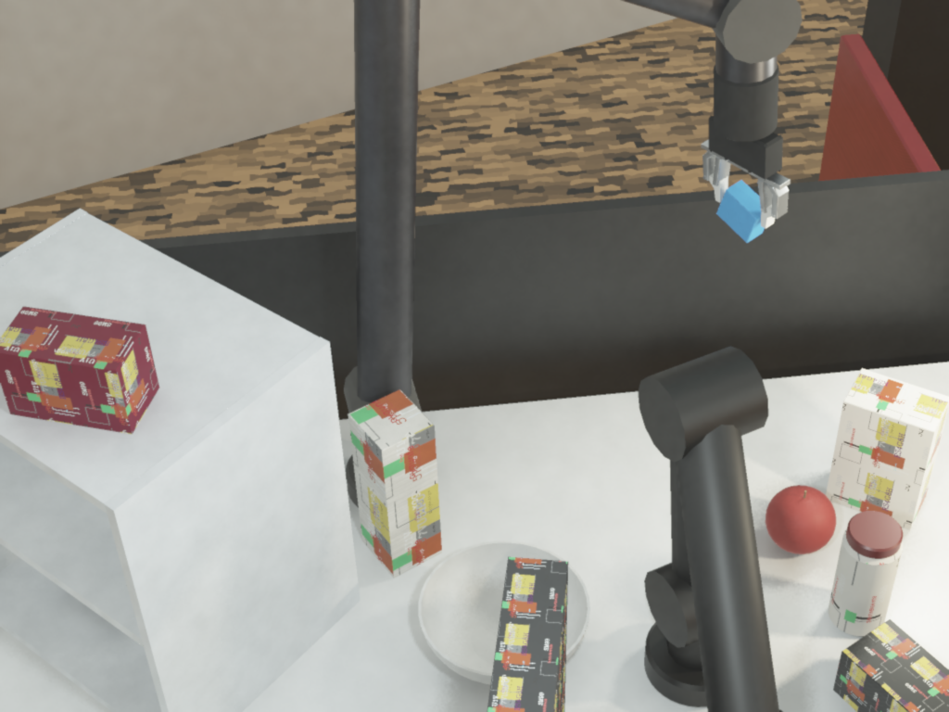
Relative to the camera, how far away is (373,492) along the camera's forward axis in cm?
164.3

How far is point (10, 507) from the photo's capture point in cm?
153.3

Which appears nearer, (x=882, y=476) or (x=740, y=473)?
(x=740, y=473)

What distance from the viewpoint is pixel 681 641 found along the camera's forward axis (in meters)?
1.50

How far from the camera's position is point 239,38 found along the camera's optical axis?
378.2 cm

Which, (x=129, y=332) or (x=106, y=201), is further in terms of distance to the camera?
(x=106, y=201)

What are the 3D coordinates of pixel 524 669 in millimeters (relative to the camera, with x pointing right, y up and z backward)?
(41, -258, -1244)

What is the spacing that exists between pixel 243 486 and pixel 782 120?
285.6 cm

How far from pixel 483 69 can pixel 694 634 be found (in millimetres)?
2906

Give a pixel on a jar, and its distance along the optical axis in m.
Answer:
(866, 572), 1.554 m

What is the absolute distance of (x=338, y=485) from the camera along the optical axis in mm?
1547

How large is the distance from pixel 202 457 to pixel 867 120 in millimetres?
1704

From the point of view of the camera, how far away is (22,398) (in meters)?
1.35

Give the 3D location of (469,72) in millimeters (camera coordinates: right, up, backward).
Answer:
(-14, 778, -4167)

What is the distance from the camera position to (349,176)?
150.89 inches

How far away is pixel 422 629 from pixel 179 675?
0.26 m

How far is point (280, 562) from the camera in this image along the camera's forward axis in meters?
1.52
